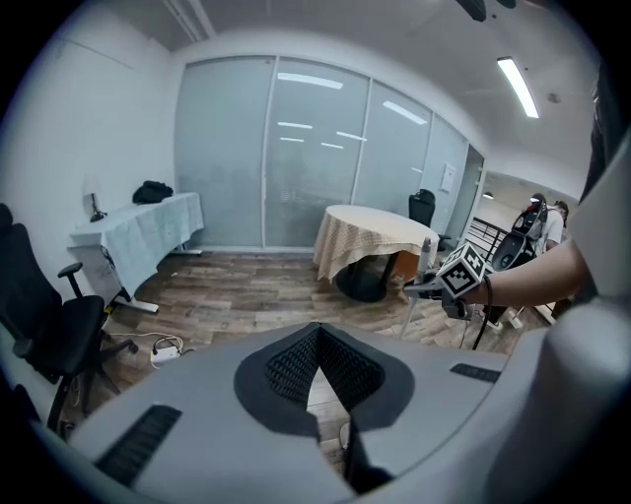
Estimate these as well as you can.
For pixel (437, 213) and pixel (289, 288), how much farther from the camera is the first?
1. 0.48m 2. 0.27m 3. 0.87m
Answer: 3. 0.87m
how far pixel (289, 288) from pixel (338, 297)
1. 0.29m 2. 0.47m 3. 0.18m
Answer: 2. 0.47m
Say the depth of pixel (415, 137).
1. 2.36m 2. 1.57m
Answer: 2. 1.57m
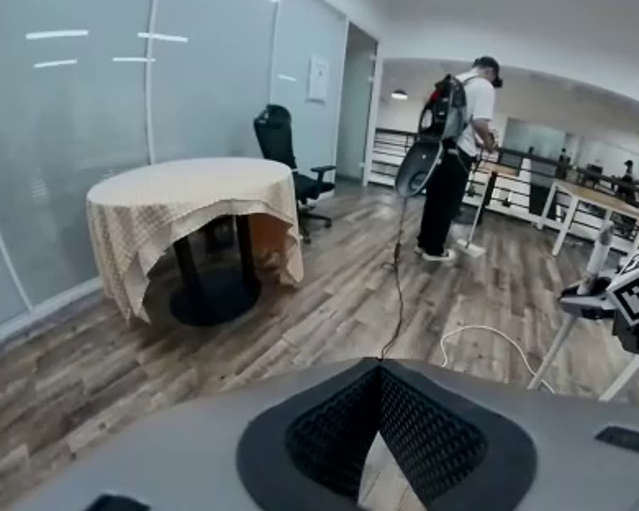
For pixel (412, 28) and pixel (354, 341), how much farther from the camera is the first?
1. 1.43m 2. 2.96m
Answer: 1. 1.43m
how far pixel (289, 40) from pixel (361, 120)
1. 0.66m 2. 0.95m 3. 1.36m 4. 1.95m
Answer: 4. 1.95m
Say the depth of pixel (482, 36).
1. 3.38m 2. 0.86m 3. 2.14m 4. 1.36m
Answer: 3. 2.14m
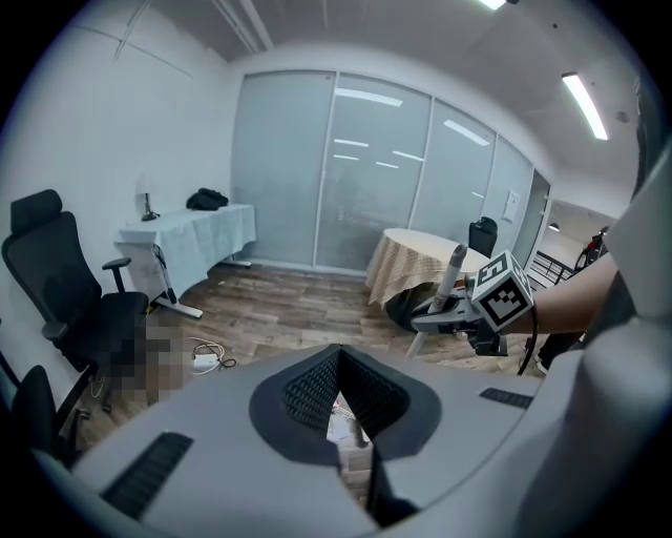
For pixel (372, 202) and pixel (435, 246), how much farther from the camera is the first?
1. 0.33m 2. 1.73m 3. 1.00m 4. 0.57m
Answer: 4. 0.57m
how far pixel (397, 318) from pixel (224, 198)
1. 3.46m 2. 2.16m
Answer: 2. 2.16m
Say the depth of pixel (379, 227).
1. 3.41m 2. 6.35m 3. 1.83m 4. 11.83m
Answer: 3. 1.83m
